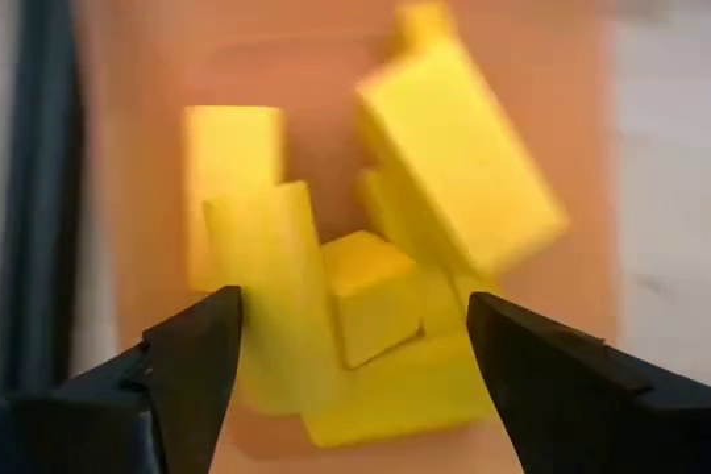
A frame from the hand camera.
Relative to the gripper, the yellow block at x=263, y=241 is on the left.
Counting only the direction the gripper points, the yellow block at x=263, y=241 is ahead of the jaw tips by 0.7cm.
